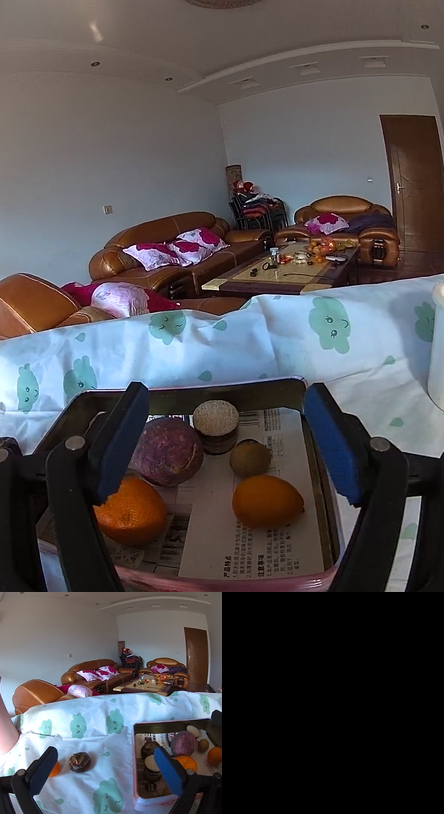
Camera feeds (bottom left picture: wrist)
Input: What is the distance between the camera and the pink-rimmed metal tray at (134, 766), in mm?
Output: 126 millimeters
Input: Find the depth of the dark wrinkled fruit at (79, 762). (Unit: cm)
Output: 16.9 centimeters
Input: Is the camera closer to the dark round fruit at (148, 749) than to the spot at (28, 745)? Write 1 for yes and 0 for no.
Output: 1
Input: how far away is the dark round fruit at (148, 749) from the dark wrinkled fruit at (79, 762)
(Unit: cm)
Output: 11.8 centimeters
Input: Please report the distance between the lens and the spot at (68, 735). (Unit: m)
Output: 0.267 meters
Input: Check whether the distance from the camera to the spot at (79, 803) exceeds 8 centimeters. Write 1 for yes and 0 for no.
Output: 1
